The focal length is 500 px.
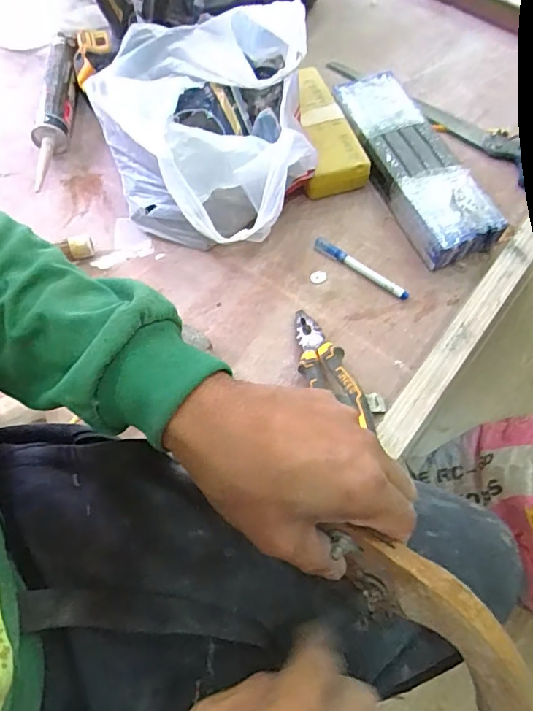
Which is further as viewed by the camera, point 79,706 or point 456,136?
point 456,136

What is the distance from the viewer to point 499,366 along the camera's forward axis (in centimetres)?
104.5

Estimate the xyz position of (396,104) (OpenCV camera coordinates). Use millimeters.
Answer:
(190, -367, 737)

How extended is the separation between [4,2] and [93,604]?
938mm

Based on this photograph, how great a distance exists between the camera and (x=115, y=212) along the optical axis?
2.279 feet

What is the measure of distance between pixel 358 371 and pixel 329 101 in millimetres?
421

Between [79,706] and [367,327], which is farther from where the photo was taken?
[367,327]

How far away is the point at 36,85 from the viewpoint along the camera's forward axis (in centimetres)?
77.3

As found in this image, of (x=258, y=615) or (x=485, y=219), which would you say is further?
(x=485, y=219)

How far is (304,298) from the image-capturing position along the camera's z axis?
25.21 inches

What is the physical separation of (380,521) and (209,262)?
0.466m

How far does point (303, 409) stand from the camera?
271 millimetres

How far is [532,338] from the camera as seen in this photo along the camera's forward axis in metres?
1.070

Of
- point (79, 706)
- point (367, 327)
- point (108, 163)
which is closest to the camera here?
point (79, 706)

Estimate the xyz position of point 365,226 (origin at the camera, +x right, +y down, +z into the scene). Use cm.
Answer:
(13.7, -17.8, 69.6)

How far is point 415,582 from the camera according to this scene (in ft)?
0.904

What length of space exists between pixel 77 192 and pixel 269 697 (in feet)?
2.163

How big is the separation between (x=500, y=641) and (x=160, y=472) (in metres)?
0.233

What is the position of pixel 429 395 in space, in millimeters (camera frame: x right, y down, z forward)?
(174, 42, 537)

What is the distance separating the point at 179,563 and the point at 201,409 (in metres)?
0.157

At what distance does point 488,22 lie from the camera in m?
0.939

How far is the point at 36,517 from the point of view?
0.355 m

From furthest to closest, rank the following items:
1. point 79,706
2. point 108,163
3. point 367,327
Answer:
point 108,163 → point 367,327 → point 79,706
